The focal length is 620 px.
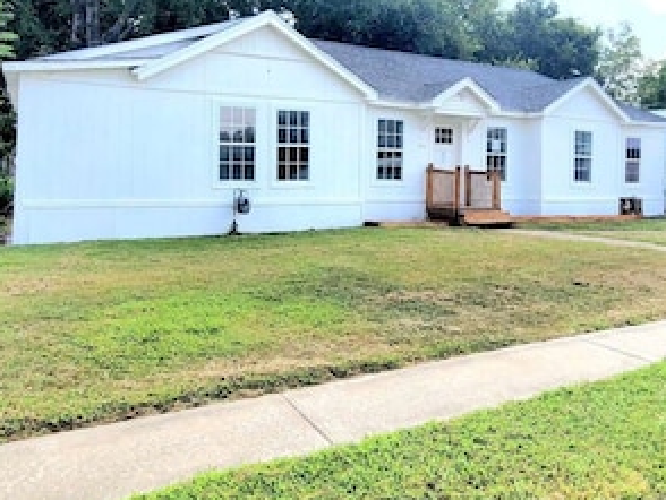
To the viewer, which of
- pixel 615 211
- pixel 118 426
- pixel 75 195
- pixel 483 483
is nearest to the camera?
pixel 483 483

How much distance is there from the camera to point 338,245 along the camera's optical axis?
11.0 metres

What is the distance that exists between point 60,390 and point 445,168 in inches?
504

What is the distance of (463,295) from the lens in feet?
23.6

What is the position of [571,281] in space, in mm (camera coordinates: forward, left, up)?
(7920, -3153, -385)

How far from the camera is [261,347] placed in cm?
522

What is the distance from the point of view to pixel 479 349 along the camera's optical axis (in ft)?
17.1

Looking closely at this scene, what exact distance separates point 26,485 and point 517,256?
808 cm

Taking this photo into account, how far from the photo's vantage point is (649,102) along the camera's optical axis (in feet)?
124

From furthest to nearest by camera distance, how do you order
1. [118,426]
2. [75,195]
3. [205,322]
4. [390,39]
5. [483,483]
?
[390,39] > [75,195] > [205,322] > [118,426] > [483,483]

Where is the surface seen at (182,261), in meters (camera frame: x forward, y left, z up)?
(9.25, 2.12, -0.10)

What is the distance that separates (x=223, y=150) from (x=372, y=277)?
17.9 ft

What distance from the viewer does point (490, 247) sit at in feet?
35.6

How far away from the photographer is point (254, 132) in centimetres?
1247

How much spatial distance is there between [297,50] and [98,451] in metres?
10.5

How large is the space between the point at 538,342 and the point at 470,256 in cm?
454

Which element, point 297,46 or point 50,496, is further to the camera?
point 297,46

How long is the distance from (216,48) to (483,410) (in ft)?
31.9

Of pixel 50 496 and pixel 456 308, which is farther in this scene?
pixel 456 308

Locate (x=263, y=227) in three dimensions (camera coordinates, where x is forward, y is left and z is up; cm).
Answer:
(1290, 135, 54)

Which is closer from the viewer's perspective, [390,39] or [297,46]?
[297,46]

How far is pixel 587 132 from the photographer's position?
57.1ft

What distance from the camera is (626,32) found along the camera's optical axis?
41237 millimetres
